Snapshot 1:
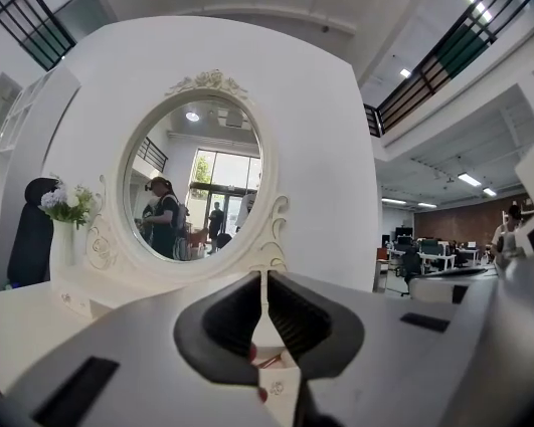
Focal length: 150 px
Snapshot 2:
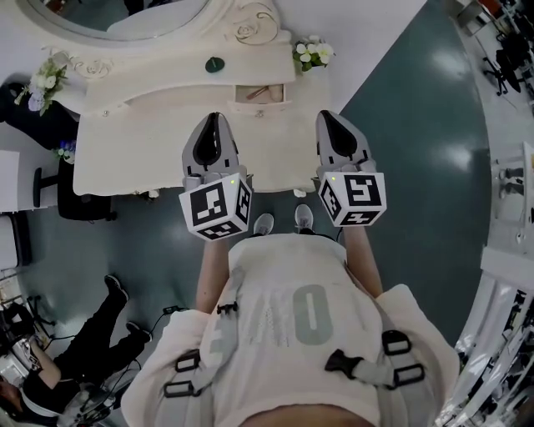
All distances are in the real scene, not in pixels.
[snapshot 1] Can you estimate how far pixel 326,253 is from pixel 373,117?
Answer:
3491 mm
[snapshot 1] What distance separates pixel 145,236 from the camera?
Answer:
398 mm.
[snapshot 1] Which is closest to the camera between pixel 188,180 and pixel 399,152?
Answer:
Going with pixel 188,180.
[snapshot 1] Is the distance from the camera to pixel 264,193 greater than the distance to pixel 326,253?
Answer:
no
